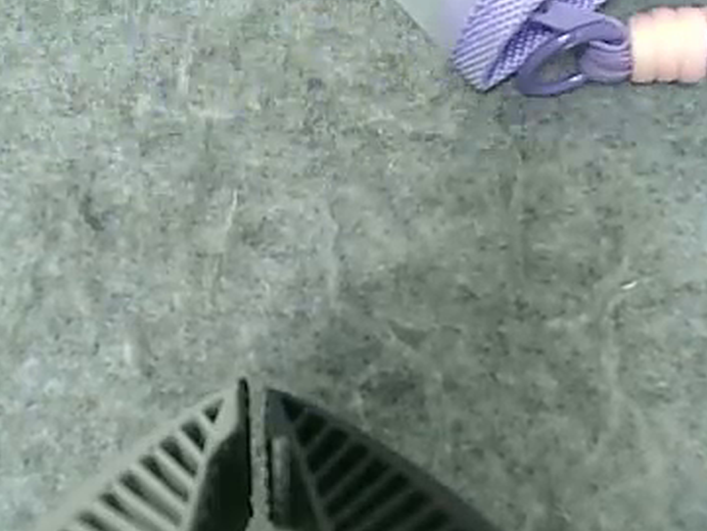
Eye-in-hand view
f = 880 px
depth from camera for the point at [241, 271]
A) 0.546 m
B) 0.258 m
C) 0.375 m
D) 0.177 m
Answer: D
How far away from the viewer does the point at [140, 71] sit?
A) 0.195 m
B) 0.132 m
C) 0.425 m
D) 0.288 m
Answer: A
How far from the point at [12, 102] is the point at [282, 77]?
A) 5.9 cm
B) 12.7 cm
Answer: A
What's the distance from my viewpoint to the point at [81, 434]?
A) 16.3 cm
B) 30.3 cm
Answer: A
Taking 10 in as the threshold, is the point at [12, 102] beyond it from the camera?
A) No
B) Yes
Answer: A
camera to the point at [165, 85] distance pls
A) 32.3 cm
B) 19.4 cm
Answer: B
